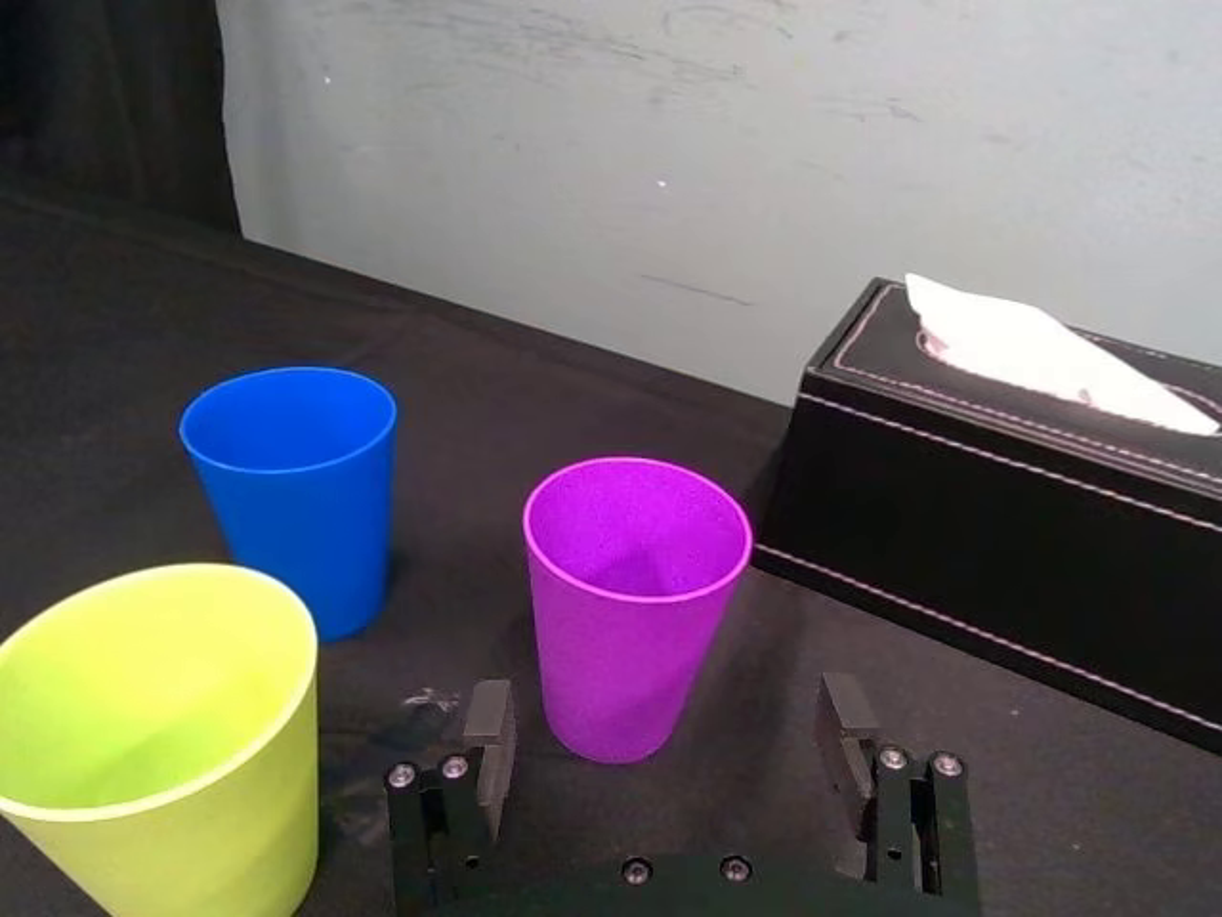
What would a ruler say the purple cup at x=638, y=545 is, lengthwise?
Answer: ~0.092 meters.
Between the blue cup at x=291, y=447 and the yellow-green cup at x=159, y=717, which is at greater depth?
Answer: The blue cup.
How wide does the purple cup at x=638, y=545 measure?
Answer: ~0.055 meters.
